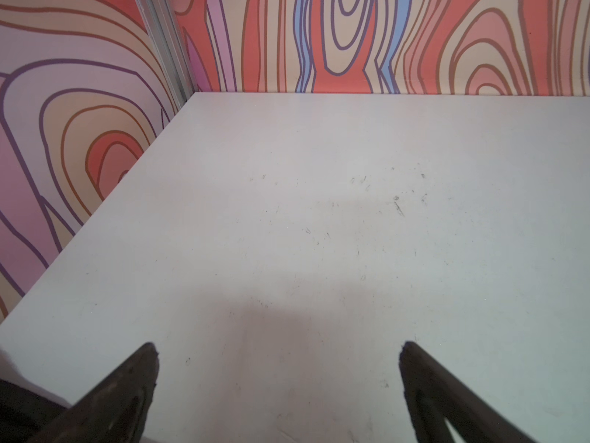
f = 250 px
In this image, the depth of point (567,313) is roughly 176 mm.
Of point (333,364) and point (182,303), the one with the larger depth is point (182,303).
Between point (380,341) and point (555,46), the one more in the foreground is point (380,341).
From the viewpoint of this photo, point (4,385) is 149 mm away.
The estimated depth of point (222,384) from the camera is 155 mm.
